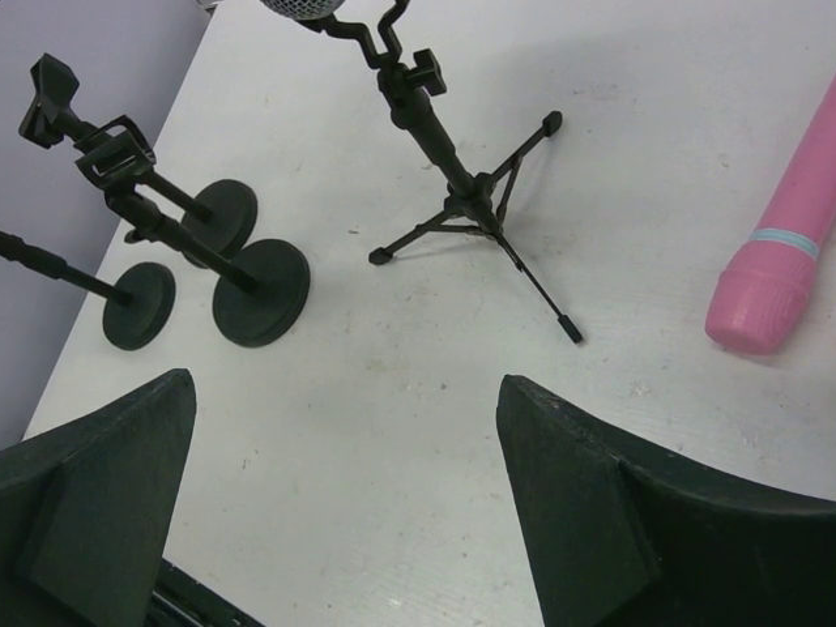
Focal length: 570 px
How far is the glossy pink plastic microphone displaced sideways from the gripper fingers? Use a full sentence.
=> I need to move sideways to line up with the glossy pink plastic microphone, and the move is 238 millimetres to the right.
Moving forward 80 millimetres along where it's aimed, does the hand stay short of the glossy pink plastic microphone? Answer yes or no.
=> yes
